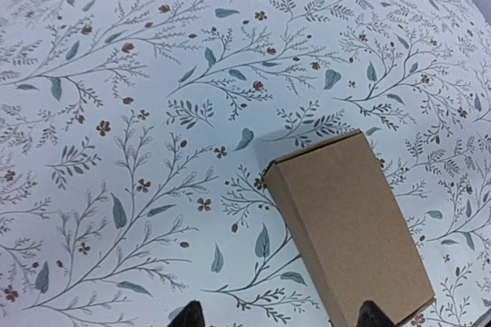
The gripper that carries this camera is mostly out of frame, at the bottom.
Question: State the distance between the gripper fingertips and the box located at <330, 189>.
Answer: Close to 164 millimetres.

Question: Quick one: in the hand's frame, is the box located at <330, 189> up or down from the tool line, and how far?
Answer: Shift 38 millimetres down.

